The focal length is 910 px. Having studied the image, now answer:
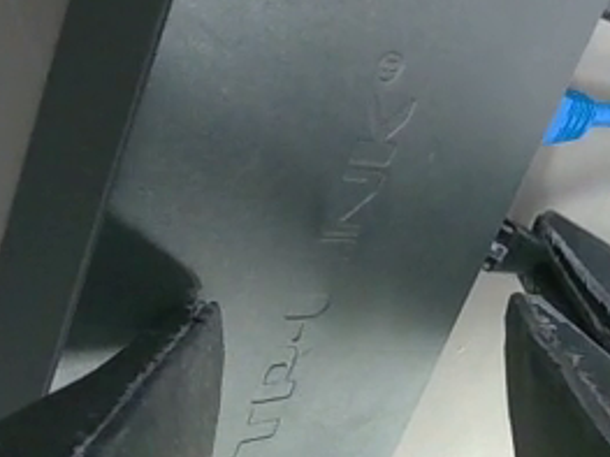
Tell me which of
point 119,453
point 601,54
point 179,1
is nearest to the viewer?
point 119,453

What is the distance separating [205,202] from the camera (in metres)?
0.14

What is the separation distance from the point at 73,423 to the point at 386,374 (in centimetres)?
11.6

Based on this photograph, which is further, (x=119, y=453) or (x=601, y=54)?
(x=601, y=54)

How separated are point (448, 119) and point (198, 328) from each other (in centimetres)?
6.4

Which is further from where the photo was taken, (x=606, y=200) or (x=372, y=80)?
(x=606, y=200)

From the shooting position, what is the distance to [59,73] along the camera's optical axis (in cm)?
13.9

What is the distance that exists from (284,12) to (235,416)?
80 millimetres

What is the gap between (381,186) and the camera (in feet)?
0.55

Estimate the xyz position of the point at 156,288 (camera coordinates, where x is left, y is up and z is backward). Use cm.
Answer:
(2.3, -0.9, -14.5)

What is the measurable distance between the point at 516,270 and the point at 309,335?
8.7 centimetres

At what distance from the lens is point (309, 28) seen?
13.7 cm

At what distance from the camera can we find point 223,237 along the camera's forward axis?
148 millimetres

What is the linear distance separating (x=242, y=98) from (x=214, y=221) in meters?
0.02

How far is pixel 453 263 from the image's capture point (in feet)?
0.64

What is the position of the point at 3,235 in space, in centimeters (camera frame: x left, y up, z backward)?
(4.9, -0.1, -15.1)

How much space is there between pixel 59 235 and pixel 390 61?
6.0 cm

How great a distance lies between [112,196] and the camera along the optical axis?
0.429 feet

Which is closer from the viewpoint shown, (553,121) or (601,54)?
(553,121)

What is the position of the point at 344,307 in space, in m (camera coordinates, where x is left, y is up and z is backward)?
(-0.008, -0.015, -0.179)

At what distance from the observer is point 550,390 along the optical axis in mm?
113

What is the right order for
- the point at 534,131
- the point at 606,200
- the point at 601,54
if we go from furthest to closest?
the point at 606,200, the point at 601,54, the point at 534,131

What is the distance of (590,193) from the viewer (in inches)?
10.60
